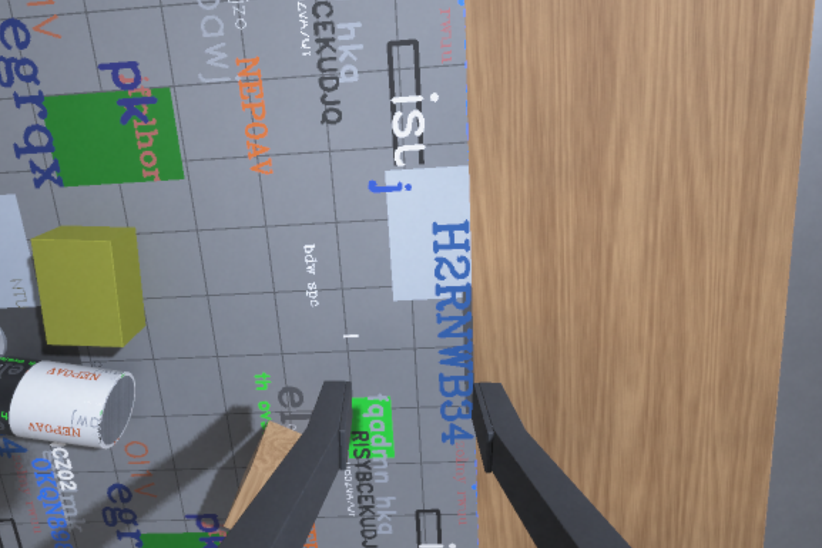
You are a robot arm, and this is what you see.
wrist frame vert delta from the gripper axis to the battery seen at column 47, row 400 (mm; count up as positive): -29
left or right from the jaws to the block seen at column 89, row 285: left
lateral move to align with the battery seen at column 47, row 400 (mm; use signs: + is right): -151
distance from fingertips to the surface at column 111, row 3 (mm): 189
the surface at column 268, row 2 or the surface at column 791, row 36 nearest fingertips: surface at column 268, row 2
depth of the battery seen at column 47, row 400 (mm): 223
